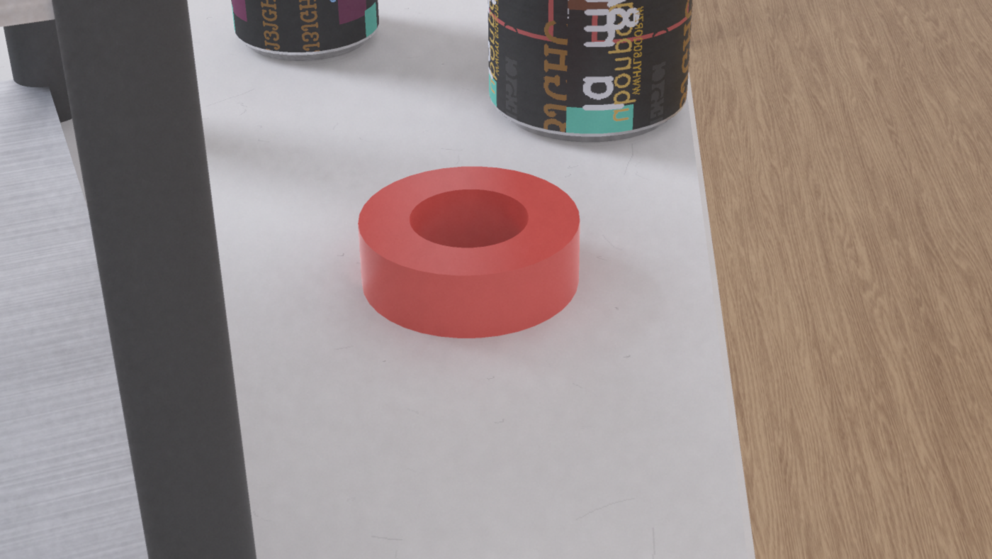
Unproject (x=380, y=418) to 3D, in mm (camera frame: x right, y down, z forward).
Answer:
(-28, 33, 367)

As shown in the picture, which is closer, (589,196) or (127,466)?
(127,466)

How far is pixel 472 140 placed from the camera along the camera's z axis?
0.492 m

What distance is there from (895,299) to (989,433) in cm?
26.4

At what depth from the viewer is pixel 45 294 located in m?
0.391

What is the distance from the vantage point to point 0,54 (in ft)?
1.825

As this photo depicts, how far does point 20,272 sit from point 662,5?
0.205 m

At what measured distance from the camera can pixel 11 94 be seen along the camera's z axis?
0.494m

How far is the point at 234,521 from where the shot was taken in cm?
28.5

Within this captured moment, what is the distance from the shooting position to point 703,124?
221.1 centimetres

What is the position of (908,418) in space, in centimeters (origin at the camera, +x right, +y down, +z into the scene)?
(43.3, 14.6, 160.9)

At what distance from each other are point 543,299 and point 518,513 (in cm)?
7.7

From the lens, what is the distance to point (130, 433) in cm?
27.3

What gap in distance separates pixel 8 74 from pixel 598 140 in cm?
21.3

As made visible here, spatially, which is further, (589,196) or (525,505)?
(589,196)

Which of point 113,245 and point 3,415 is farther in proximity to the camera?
point 3,415

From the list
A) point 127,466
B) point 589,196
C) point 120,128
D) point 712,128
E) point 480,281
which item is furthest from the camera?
point 712,128

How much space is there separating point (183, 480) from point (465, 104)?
0.263 meters

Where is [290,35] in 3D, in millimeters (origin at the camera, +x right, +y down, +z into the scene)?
(-72, -86, 539)

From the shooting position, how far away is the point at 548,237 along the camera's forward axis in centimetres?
40.1

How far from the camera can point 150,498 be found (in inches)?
10.95

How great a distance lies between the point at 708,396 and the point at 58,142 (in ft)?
0.714

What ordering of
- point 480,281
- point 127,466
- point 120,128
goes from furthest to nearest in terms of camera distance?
point 480,281, point 127,466, point 120,128
